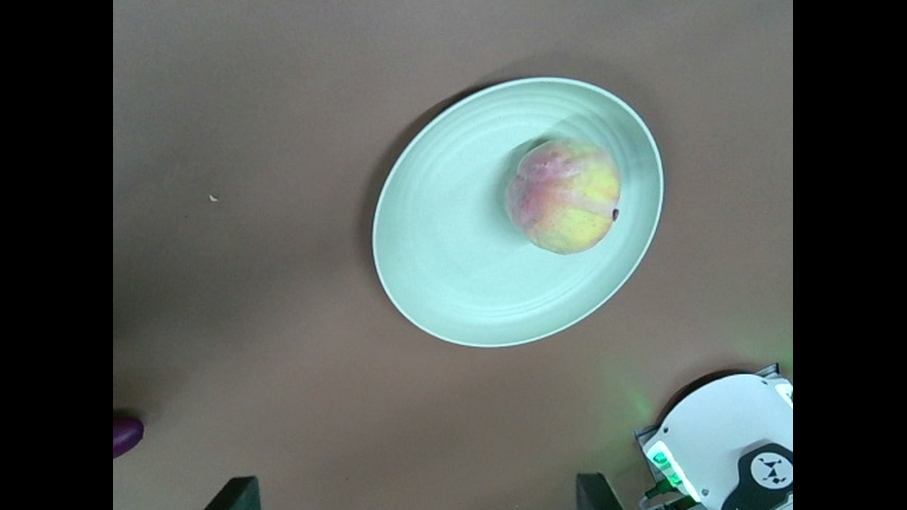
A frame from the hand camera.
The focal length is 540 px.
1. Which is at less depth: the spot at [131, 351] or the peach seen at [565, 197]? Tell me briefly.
That's the peach seen at [565, 197].
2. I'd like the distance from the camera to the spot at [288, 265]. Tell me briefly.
Approximately 40.2 centimeters.
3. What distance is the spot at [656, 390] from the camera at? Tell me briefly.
About 58.7 centimeters.
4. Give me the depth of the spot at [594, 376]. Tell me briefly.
That's 55.0 centimeters.
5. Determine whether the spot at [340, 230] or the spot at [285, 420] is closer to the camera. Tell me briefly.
The spot at [340, 230] is closest.
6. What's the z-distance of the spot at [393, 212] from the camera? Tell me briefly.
Maybe 38.3 centimeters.
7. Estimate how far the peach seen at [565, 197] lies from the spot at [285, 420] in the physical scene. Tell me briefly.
Just about 32.8 centimeters.
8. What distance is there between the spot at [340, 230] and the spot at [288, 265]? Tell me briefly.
About 4.9 centimeters apart.
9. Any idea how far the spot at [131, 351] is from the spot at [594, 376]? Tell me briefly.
Just about 42.4 centimeters.
